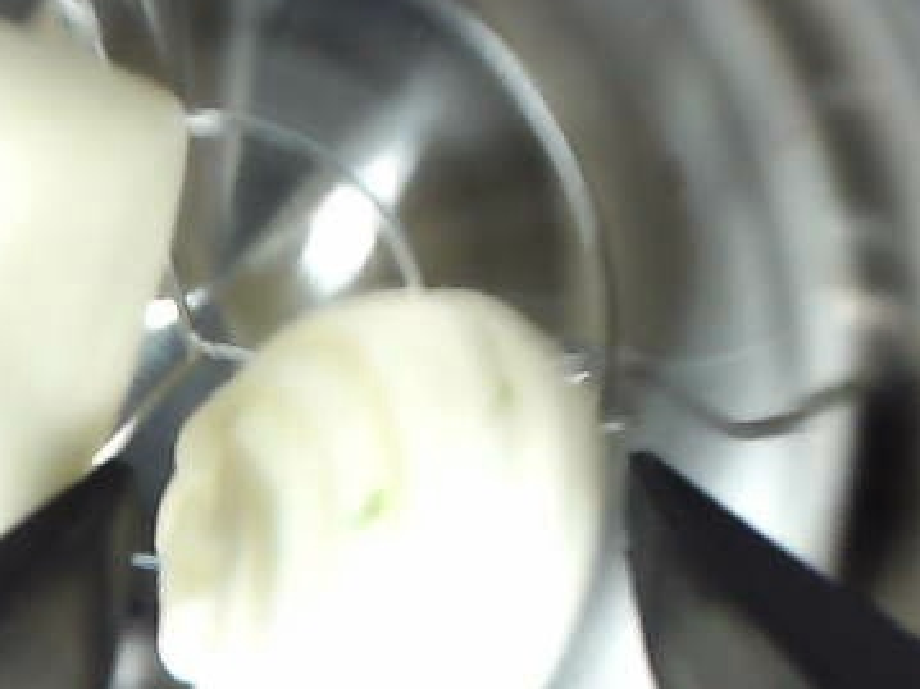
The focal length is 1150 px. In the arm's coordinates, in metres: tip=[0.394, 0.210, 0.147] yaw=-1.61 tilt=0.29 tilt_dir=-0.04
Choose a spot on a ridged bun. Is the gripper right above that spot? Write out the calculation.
Ridged bun: at (385, 531)
Spot straight below the gripper: (388, 496)
Gap right in the picture ≈ 0.000 m
Gap up in the picture ≈ -0.001 m
Picture right, in the arm's axes = (cos(yaw), sin(yaw)) = (cos(-1.61), sin(-1.61)) = (-0.039, -0.999)
Picture up, in the arm's axes = (-sin(yaw), cos(yaw)) = (0.999, -0.039)
Move = gap right * picture right + gap up * picture up = 0.000 * (-0.039, -0.999) + (-0.001) * (0.999, -0.039) = (-0.001, 0.000) m
Target = tip + move = (0.394, 0.210) + (-0.001, 0.000) = (0.393, 0.210) m
Length of the move = sqrt((-0.001)^2 + 0.000^2) = 0.001 m
Lined up (within 0.02 m)? 0.001 < 0.02, so yes
